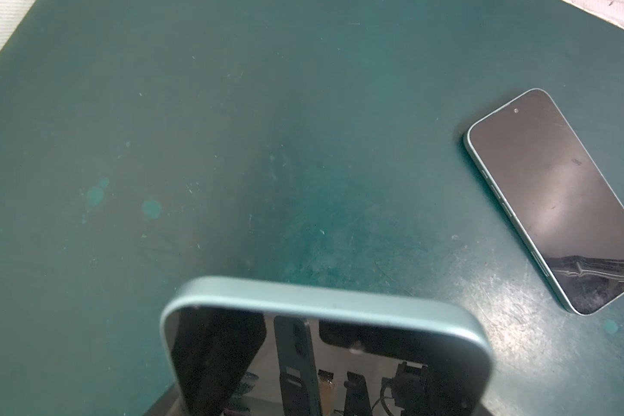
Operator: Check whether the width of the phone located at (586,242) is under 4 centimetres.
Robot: nope
